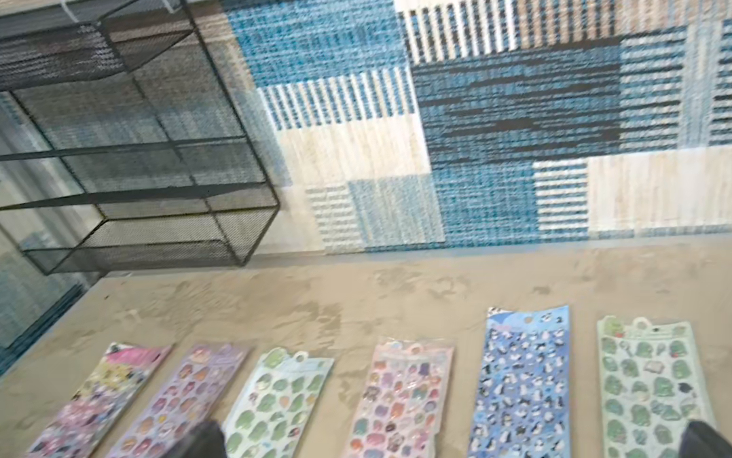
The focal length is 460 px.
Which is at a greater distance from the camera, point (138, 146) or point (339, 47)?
point (138, 146)
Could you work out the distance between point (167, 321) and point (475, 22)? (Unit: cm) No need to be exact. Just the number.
58
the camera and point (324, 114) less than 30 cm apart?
No
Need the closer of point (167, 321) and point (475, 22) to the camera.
point (475, 22)
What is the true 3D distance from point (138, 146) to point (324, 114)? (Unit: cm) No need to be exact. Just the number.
29
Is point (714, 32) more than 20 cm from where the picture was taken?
Yes
